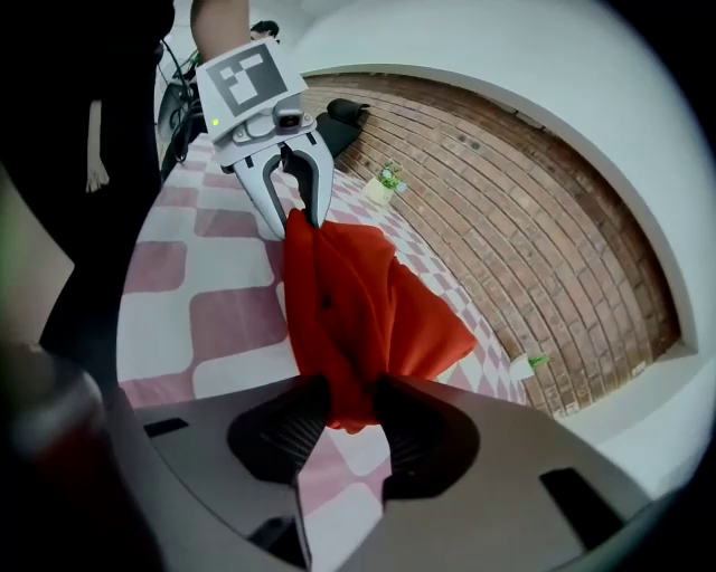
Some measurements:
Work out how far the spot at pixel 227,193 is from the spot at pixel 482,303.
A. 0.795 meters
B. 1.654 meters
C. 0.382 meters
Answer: A
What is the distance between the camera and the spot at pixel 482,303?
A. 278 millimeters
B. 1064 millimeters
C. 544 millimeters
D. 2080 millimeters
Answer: C
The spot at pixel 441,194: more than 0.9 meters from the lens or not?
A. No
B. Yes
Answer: A
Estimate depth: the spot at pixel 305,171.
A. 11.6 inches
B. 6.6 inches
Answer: B
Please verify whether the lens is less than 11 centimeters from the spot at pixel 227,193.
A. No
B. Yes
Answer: A
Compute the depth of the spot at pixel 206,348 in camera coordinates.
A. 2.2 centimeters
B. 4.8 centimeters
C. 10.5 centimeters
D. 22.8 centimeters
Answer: C
